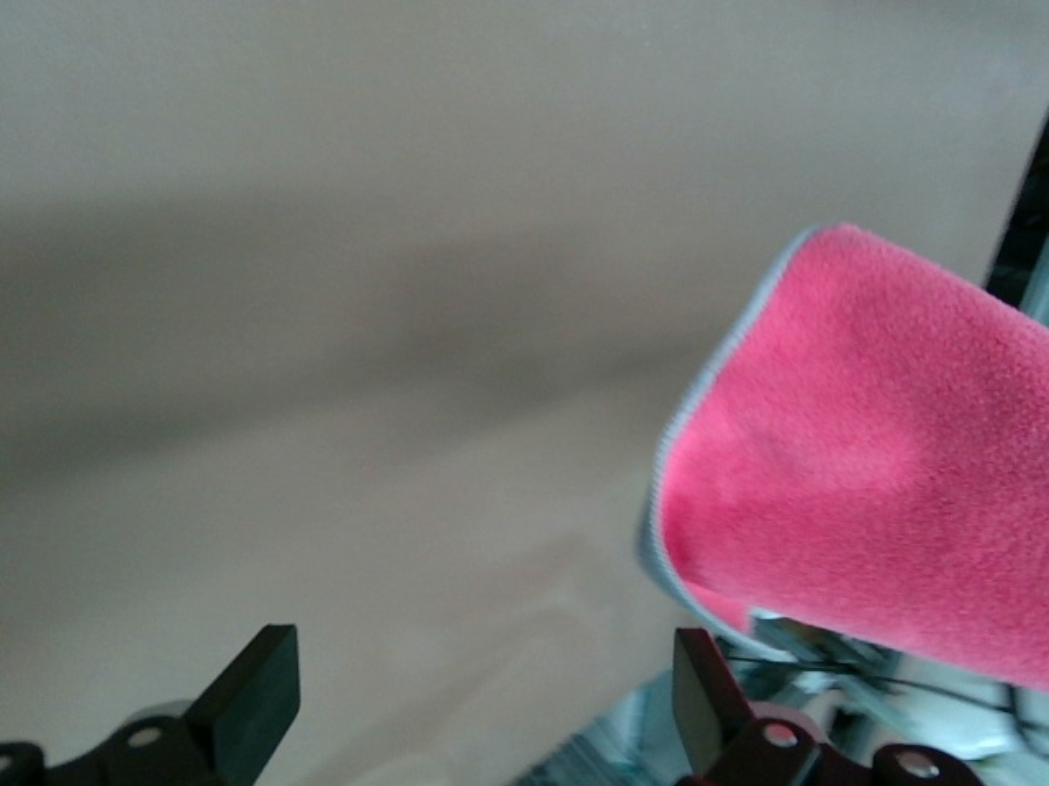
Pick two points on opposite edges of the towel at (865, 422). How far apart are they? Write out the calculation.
Physical span ≈ 14.4 cm
Endpoints: (842, 631), (886, 241)
Apparent span = √((886 - 842)² + (631 - 241)²) = 392 px
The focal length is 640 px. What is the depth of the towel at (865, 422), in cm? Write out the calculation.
Depth = focal length × physical span / apparent span = 640 × 14.4 / 392 = 23.5 cm
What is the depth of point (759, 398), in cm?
23.4
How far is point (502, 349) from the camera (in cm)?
58.6
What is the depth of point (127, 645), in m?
0.468
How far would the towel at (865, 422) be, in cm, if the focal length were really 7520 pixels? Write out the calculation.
Depth = focal length × physical span / apparent span = 7520 × 14.4 / 392 = 276.2 cm
